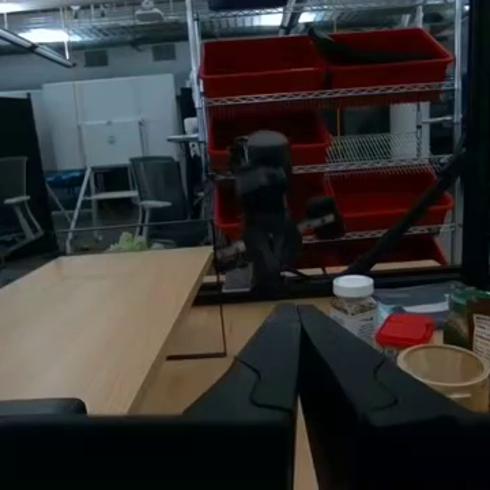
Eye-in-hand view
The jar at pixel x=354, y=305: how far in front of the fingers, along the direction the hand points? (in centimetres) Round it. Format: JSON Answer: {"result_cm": 34}
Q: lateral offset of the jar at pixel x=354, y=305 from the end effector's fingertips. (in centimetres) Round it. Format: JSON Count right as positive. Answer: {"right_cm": 9}
